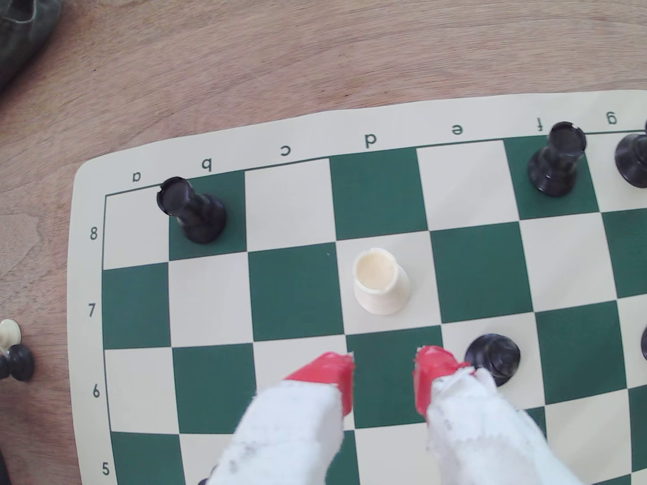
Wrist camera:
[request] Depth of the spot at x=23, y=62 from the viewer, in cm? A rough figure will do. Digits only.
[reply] 28
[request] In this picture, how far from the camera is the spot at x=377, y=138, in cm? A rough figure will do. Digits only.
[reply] 23
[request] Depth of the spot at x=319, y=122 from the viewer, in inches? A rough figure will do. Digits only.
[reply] 9
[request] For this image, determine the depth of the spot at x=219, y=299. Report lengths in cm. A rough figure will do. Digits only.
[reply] 23
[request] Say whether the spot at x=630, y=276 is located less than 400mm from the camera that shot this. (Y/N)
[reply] Y
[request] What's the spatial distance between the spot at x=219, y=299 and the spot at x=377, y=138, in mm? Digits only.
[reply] 95
